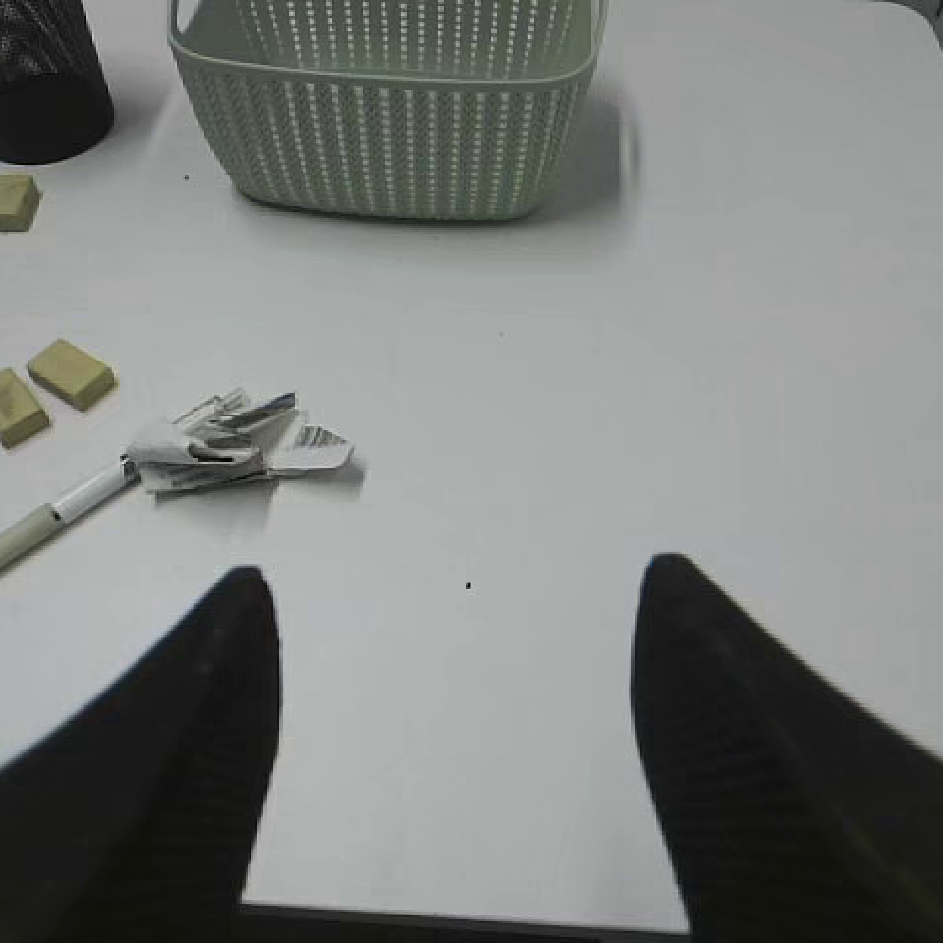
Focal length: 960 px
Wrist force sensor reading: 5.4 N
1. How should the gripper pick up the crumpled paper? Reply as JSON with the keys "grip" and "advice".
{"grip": "gentle", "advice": "Close the fingers around the thick crumpled middle and lift slowly so it does not tear."}
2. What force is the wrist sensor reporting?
The wrist force sensor is reporting 5.4 N.
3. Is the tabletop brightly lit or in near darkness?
Brightly lit
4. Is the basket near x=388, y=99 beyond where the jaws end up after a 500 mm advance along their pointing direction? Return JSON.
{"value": false}
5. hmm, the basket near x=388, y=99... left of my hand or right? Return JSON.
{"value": "left"}
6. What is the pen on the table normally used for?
Writing or drawing
